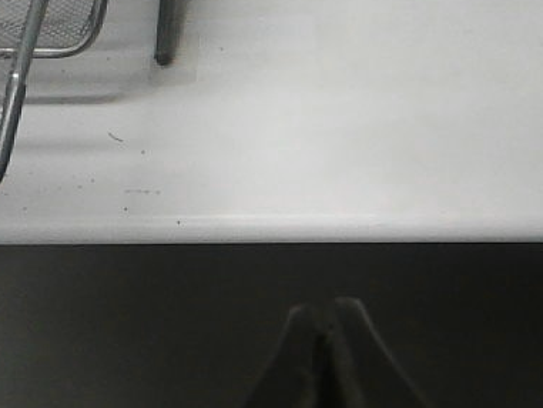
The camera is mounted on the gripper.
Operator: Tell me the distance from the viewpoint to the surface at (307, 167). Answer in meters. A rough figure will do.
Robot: 0.41 m
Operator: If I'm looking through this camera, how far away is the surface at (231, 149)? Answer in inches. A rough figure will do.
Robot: 16 in
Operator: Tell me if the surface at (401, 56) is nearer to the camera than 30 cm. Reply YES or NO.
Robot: NO
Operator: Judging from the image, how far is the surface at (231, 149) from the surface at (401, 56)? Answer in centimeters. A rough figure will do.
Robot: 12 cm
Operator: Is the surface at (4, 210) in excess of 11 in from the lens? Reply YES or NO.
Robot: YES
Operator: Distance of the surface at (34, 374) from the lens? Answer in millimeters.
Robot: 1072 mm
